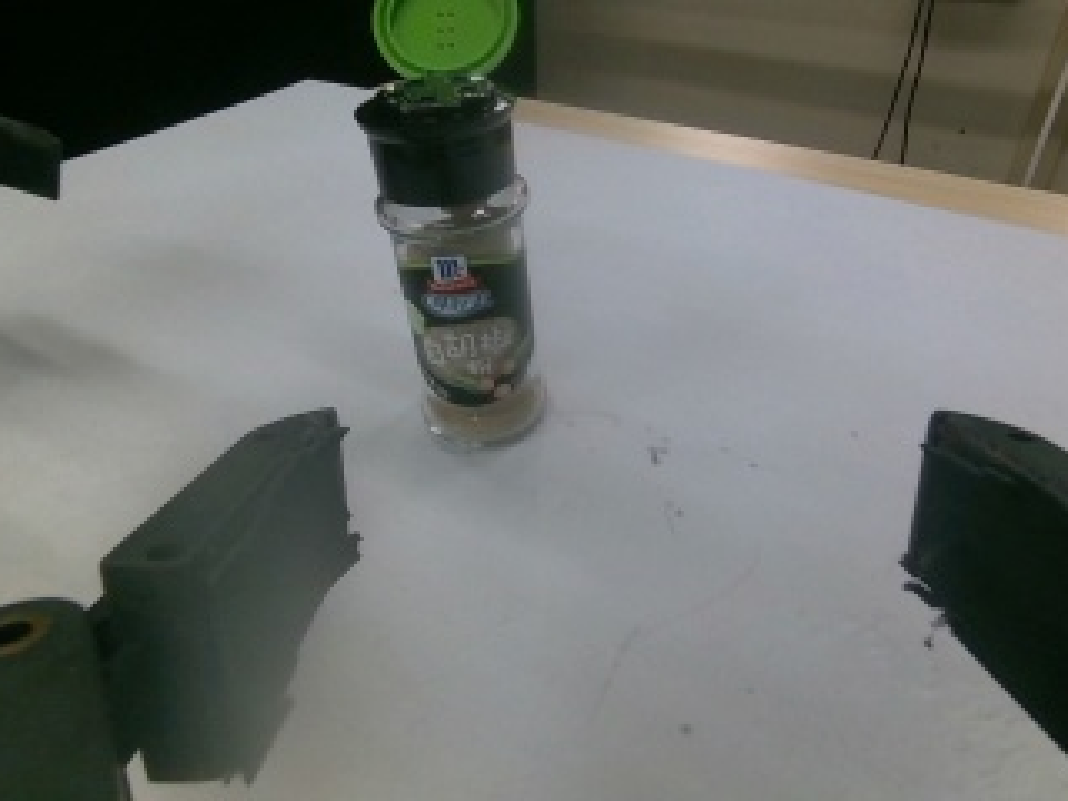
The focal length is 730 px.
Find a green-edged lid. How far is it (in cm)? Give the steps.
Pixel: (442, 38)
Edges: (375, 38), (512, 38)
Size in the image = 512 - 375 = 137 px
Physical size ≈ 3.9 cm
Depth = focal length · physical size / size in the image = 730 · 3.9 / 137 = 20.8 cm
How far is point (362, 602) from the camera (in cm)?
18.9
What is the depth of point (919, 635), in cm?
17.2
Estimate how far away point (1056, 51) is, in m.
1.170
